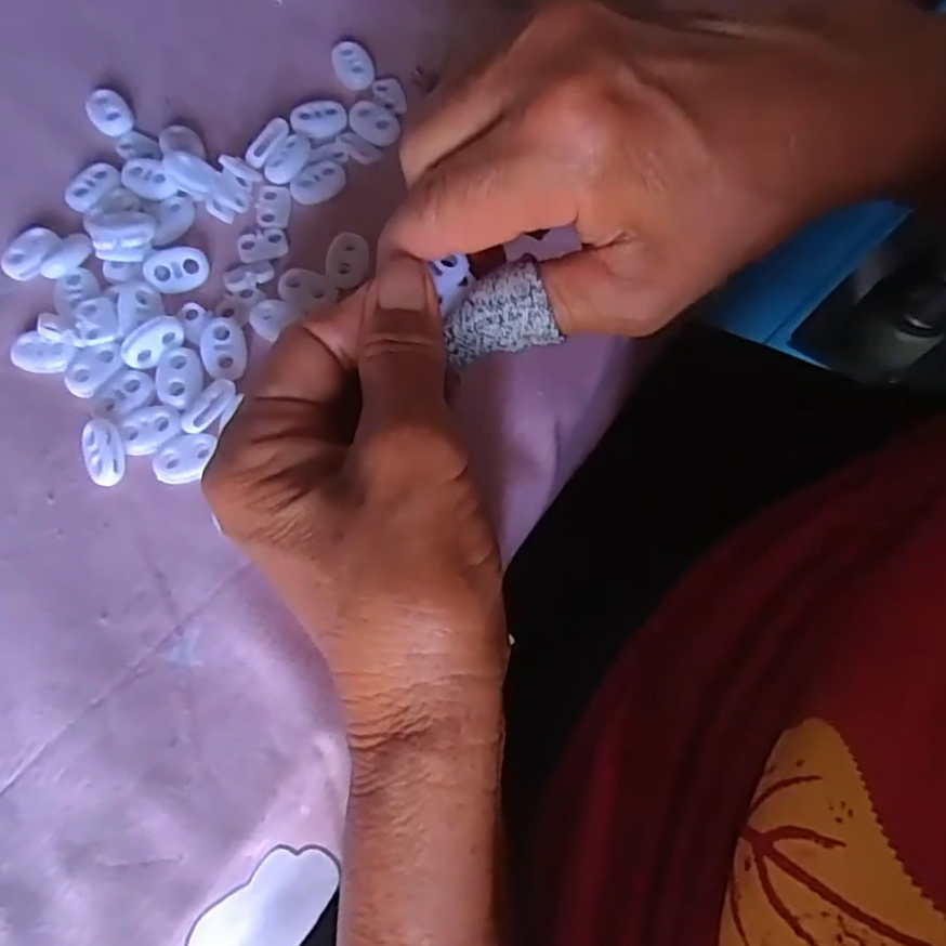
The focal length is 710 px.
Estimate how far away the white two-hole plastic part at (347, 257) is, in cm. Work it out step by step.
Opposite edges: (346, 232), (346, 290)
Real size ≈ 2.2 cm
Size in the image = 290 − 232 = 58 px
Depth = focal length × real size / size in the image = 710 × 2.2 / 58 = 26.9 cm
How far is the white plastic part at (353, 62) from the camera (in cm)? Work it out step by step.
Opposite edges: (352, 40), (352, 90)
Real size ≈ 2.1 cm
Size in the image = 90 − 40 = 50 px
Depth = focal length × real size / size in the image = 710 × 2.1 / 50 = 29.8 cm
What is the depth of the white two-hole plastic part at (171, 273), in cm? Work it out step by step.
Opposite edges: (142, 270), (209, 270)
Real size ≈ 2.4 cm
Size in the image = 209 − 142 = 67 px
Depth = focal length × real size / size in the image = 710 × 2.4 / 67 = 25.4 cm
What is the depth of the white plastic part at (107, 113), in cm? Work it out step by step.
Opposite edges: (94, 90), (123, 134)
Real size ≈ 2.1 cm
Size in the image = √((123 − 94)² + (134 − 90)²) = 53 px
Depth = focal length × real size / size in the image = 710 × 2.1 / 53 = 28.1 cm
